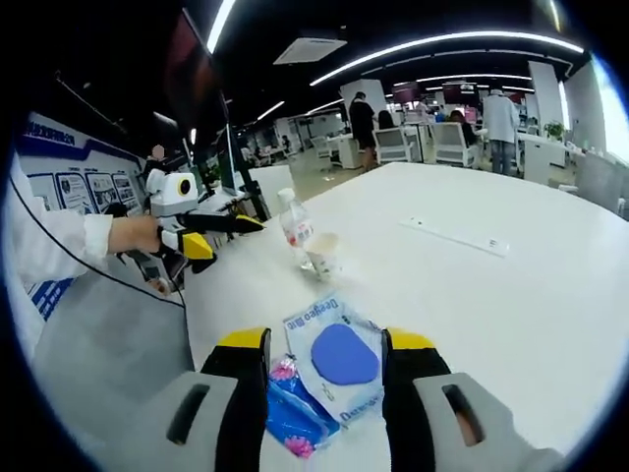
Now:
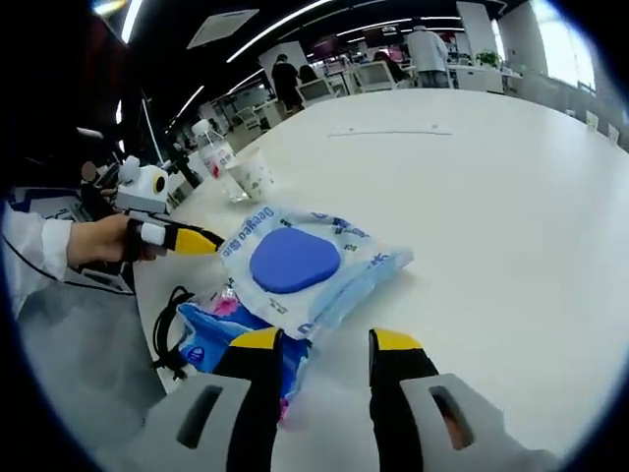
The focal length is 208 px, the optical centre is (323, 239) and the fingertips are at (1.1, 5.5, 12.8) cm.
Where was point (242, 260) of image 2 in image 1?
[304, 339]
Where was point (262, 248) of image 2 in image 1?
[323, 337]
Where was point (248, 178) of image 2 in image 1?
[322, 264]
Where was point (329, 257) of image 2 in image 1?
[372, 366]
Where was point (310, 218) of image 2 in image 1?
[365, 324]
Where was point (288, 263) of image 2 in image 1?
[342, 361]
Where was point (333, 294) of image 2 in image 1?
[368, 397]
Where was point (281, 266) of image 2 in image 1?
[336, 360]
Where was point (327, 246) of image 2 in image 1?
[372, 356]
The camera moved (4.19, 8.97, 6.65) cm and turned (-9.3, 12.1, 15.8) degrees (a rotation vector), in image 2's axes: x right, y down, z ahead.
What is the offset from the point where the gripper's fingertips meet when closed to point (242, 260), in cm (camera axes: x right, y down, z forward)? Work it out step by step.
Same point in image 1: (304, 339)
Lens distortion: too large to triangulate
Estimated depth ≈ 23.5 cm
Right of the camera ≈ -9.7 cm
Down from the camera ≈ 2.5 cm
From the fingertips = (right, down, depth) - fingertips = (-9.7, 2.5, 23.5) - (1.1, 5.5, 12.8) = (-10.8, -3.0, 10.7) cm
Between the fingers? no
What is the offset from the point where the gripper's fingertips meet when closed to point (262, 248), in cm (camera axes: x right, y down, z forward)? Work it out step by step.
Same point in image 1: (323, 337)
Lens distortion: too large to triangulate
Estimated depth ≈ 22.7 cm
Right of the camera = (x - centre x) · depth / focal length = (262 - 323) · 22.7 / 208 = -6.7 cm
Down from the camera = (y - centre y) · depth / focal length = (248 - 239) · 22.7 / 208 = 1.0 cm
From the fingertips = (right, down, depth) - fingertips = (-6.7, 1.0, 22.7) - (1.1, 5.5, 12.8) = (-7.8, -4.5, 9.9) cm
Between the fingers? no
